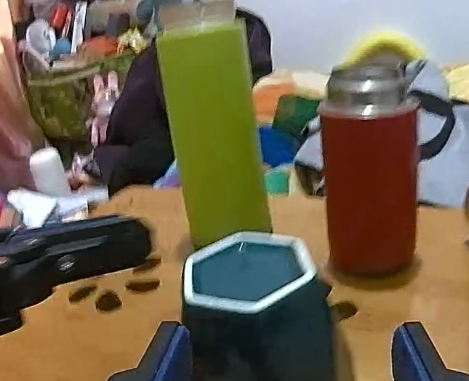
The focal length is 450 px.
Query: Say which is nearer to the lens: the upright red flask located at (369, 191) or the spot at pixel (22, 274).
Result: The spot at pixel (22, 274).
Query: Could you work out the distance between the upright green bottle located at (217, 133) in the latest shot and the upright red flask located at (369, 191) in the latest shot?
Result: 110 millimeters.
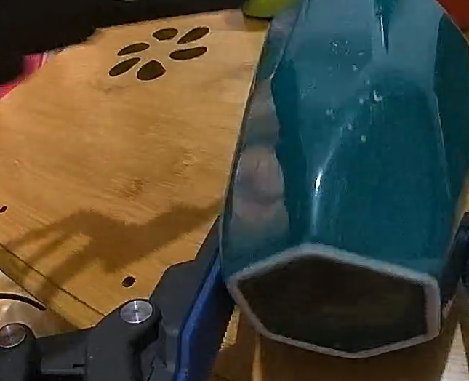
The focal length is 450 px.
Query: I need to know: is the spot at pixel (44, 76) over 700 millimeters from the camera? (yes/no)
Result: No.
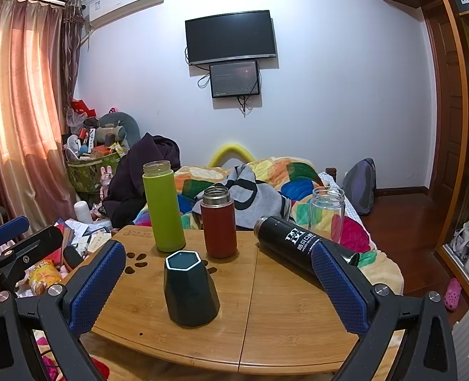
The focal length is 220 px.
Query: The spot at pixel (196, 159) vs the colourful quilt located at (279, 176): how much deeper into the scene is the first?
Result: 979 millimeters.
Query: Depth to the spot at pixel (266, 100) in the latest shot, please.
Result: 1748 millimeters.
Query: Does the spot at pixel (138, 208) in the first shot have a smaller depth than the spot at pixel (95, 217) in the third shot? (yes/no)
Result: Yes.
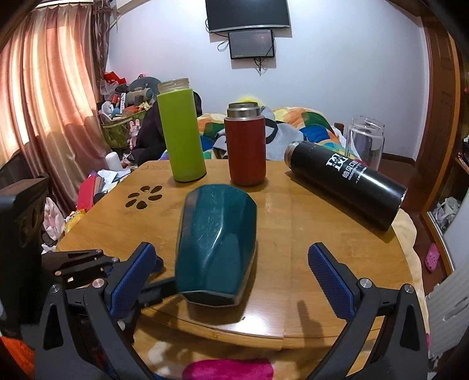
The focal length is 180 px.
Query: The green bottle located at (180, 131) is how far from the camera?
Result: 277 millimeters.
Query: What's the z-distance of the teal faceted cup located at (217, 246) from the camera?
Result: 117 millimeters.
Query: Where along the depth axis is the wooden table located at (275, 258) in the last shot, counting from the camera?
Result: 173 millimeters.
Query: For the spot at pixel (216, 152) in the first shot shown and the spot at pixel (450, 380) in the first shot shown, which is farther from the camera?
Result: The spot at pixel (216, 152) in the first shot shown.
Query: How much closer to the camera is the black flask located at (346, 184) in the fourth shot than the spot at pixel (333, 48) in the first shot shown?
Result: 1576 millimeters.
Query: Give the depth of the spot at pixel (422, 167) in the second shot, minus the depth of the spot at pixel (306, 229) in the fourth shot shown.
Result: -120 millimeters.
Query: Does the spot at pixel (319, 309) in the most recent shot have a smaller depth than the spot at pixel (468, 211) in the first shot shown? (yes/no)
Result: Yes.
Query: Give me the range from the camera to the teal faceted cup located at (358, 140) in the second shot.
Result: 82 millimeters.
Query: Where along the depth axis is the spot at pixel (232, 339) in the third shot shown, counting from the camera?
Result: 232 millimeters.
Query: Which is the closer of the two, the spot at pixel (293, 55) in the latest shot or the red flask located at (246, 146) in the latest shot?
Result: The red flask located at (246, 146) in the latest shot.
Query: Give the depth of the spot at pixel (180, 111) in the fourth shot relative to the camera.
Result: 259 millimeters.
